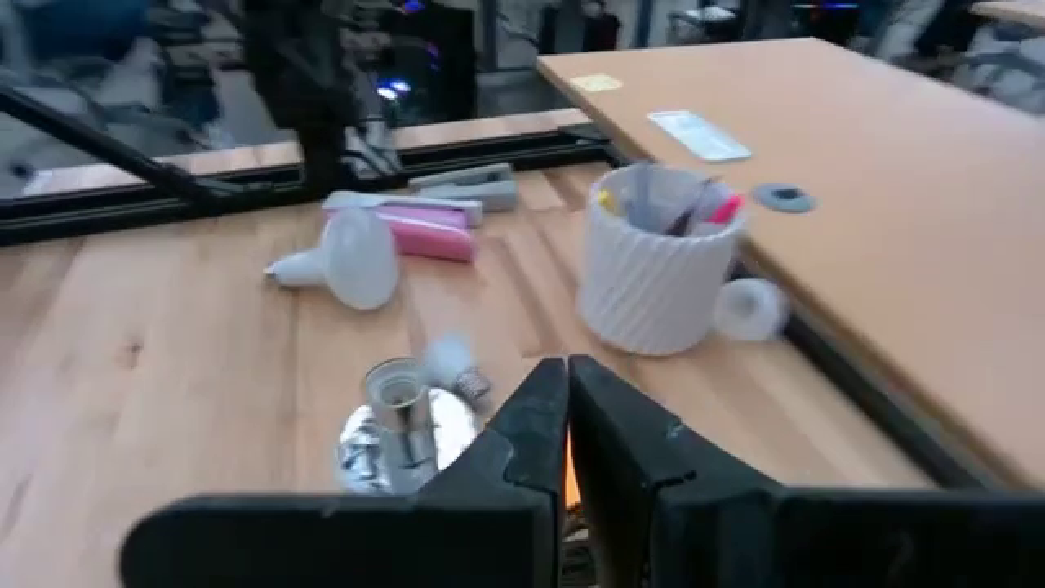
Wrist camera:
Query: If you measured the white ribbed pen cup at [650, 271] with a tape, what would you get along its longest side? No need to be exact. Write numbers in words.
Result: One hundred fifty-eight millimetres.
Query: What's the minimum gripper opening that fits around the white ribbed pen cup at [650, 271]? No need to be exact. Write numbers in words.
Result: One hundred eight millimetres.
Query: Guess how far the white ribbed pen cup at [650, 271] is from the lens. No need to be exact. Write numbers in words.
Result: Three hundred eighty-five millimetres.
